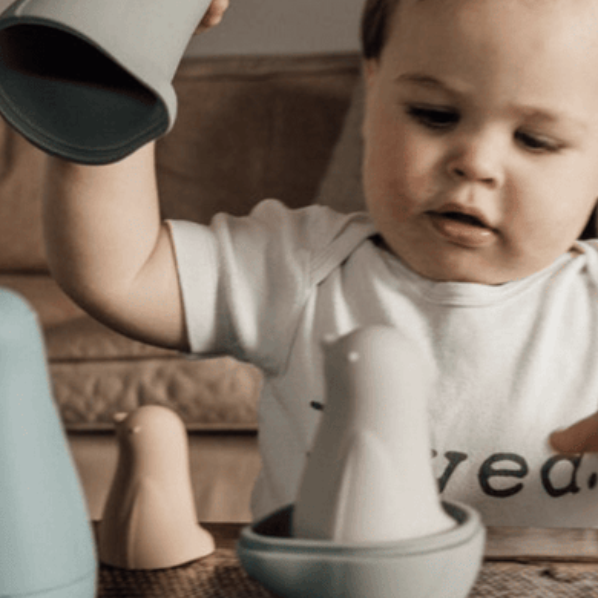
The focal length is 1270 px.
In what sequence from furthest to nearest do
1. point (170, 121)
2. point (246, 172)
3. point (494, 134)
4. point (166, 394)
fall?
point (246, 172)
point (166, 394)
point (494, 134)
point (170, 121)

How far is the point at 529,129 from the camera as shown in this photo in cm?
76

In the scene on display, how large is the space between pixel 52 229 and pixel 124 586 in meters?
0.25

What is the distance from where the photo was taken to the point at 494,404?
2.80ft

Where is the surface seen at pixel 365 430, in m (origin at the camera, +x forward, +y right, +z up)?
(0.47, 0.02, -0.05)

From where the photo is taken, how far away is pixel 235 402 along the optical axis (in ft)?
5.92

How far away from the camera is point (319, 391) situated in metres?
0.87

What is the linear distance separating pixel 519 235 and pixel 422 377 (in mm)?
330

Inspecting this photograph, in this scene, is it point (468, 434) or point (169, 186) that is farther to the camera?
point (169, 186)

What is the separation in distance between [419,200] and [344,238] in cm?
13

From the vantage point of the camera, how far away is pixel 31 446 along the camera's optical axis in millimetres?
458

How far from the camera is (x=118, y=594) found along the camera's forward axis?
0.57 meters

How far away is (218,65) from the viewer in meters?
2.51

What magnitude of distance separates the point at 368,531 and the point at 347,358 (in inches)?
2.6

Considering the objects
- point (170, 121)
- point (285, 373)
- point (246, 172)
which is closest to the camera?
point (170, 121)

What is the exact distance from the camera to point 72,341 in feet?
6.13

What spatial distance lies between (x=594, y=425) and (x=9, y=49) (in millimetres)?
327

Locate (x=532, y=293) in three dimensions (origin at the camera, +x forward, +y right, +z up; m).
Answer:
(0.87, 0.16, 0.00)

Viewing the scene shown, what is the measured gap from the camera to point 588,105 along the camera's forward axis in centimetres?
78

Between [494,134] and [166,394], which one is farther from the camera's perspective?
[166,394]

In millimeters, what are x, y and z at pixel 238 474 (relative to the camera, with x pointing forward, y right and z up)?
(1844, -88, -254)

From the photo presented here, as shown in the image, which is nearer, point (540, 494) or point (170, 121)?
point (170, 121)

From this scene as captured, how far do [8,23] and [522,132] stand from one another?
15.1 inches
